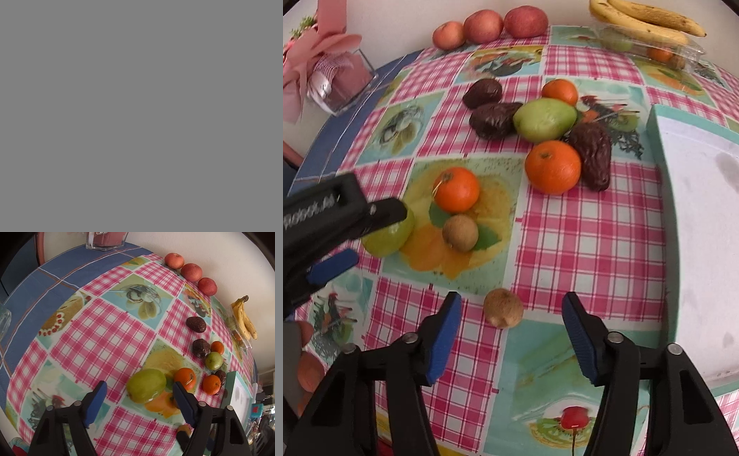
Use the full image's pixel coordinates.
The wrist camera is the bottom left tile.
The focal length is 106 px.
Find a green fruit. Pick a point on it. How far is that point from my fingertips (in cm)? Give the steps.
Where the fingertips would meet: at (138, 381), depth ≈ 13.1 cm
Green fruit: at (146, 387), depth ≈ 10.3 cm
Ahead = object depth - fingertip depth = 10.3 - 13.1 = -2.8 cm
Right of the fingertips ≈ 0.7 cm
Down from the fingertips ≈ 0.0 cm
Total distance = √(ahead² + right² + down²) = √((-2.8)² + 0.7² + 0.0²) = 2.9 cm
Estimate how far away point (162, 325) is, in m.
0.174
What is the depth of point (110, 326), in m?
0.145
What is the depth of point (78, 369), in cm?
11.6
